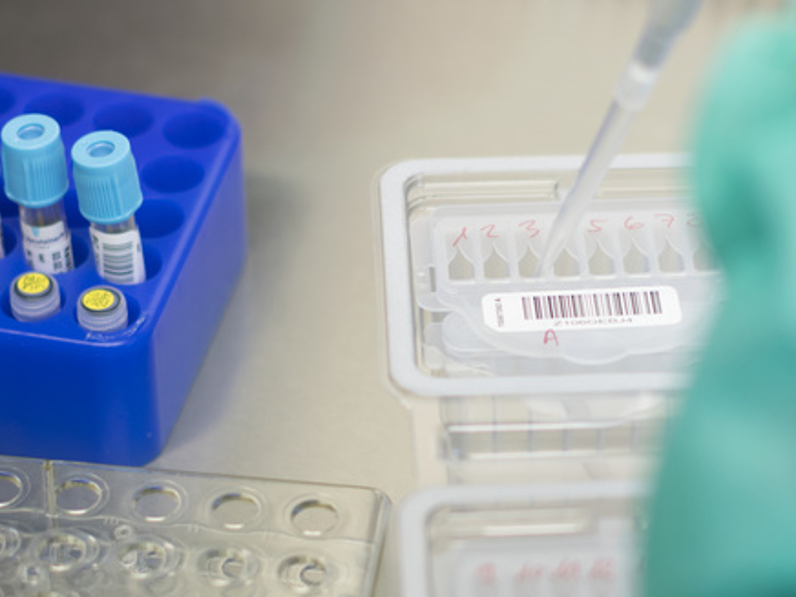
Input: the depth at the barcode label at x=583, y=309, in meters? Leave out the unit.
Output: 0.789
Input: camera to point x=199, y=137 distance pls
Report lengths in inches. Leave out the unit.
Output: 33.6
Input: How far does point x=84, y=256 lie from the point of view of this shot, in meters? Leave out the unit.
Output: 0.820
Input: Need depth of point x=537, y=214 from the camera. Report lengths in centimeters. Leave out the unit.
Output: 80.6
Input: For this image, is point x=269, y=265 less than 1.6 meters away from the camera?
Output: yes
